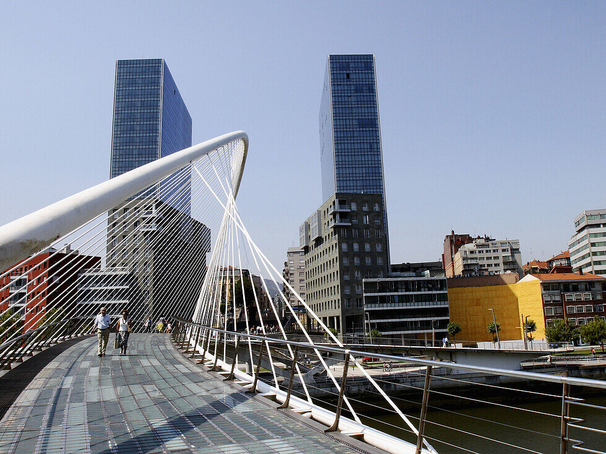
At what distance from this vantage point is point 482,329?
60.2 meters

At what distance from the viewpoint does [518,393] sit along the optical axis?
105ft

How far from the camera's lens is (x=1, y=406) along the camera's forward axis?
6309 mm

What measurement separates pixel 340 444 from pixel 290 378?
179 cm

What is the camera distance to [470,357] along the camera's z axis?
34.5m

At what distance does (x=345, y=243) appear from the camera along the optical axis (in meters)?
62.7

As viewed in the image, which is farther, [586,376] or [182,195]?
[586,376]

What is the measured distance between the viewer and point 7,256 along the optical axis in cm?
362

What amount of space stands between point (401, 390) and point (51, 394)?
87.7 feet

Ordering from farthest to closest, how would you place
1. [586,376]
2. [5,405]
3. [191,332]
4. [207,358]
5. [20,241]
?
1. [586,376]
2. [191,332]
3. [207,358]
4. [5,405]
5. [20,241]

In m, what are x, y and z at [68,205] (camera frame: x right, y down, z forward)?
(-2.55, -0.23, 5.12)

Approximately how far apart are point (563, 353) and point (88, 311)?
3893 centimetres

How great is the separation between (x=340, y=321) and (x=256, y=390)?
53.1m

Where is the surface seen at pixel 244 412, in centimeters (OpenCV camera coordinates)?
(-73, 230, 582)

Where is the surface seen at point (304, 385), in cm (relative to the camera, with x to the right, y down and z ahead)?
(2, 207, 614)

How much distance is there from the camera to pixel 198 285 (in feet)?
105

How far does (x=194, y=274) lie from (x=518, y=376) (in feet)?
97.0

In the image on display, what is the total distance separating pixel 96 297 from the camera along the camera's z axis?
955 inches

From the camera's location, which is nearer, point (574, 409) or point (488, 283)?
point (574, 409)

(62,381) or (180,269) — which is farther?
(180,269)

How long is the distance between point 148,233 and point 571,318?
49919mm

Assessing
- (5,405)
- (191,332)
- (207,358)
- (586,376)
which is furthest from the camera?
(586,376)

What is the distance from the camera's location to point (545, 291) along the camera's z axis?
55302 millimetres
